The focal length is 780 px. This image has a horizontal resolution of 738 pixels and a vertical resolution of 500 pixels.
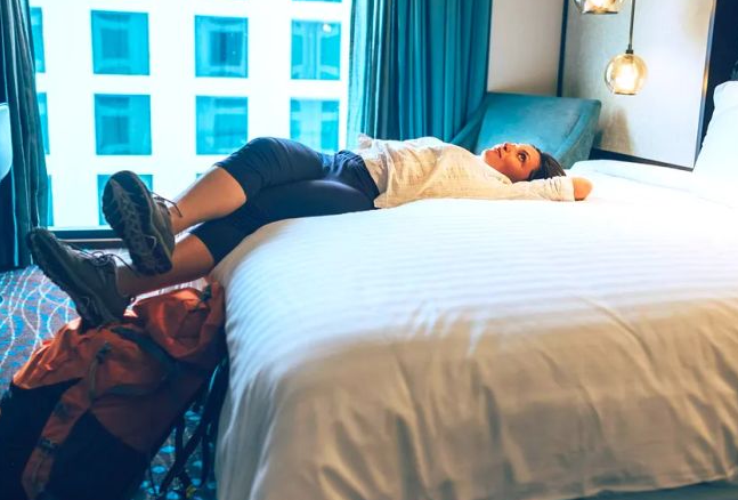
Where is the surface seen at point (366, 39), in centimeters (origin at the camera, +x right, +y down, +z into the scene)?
(-1, -107, 399)

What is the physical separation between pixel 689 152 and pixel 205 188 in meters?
2.11

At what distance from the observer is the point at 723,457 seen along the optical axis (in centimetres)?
128

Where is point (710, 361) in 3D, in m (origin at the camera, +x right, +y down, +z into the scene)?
(0.56, 0.18, 1.30)

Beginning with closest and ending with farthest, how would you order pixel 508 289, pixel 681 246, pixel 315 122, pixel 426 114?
1. pixel 508 289
2. pixel 681 246
3. pixel 426 114
4. pixel 315 122

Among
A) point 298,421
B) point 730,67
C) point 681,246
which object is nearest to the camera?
point 298,421

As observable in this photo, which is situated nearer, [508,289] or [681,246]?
[508,289]

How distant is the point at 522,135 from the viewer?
386cm

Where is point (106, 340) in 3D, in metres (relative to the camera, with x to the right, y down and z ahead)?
(-0.53, 0.18, 1.56)

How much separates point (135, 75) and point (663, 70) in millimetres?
2932

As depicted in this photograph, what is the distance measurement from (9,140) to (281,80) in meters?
1.97

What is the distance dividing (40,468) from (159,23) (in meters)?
3.64

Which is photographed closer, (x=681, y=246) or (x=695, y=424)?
(x=695, y=424)

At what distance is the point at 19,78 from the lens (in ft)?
11.6

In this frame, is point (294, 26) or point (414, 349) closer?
point (414, 349)

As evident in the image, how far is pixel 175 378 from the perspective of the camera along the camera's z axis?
5.09 ft

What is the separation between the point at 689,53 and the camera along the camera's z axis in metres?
3.21

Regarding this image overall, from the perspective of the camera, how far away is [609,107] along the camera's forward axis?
3.84 metres

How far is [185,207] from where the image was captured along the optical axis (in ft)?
6.65

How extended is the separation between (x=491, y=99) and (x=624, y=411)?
3.17 meters

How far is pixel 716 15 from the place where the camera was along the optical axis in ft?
9.84

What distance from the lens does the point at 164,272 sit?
5.91ft

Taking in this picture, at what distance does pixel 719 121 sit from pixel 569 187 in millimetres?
630
